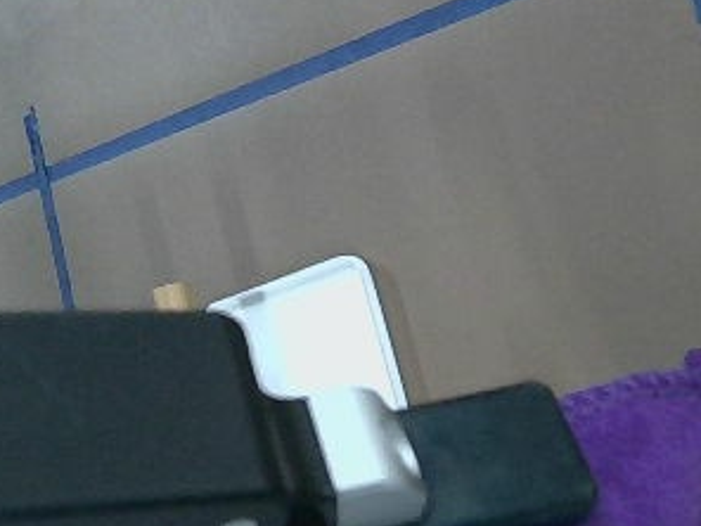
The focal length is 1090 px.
* **pixel column 690, row 422 behind pixel column 256, row 456 (depth) (millimeters):** 100
* **pixel column 382, row 283 observed depth (millimeters):** 516
* **pixel column 176, row 427 z distance from camera (millimeters):** 140
* **direct distance pixel column 676, row 375–pixel column 143, row 254 (millimeters):** 392
* **pixel column 143, row 254 camera distance (millimeters):** 615
* **estimated depth of pixel column 524, row 325 (millimeters):** 471
* **pixel column 676, row 375 depth value (millimeters):** 279
* **distance between pixel column 690, row 422 and pixel column 256, row 456 (millimeters):** 134
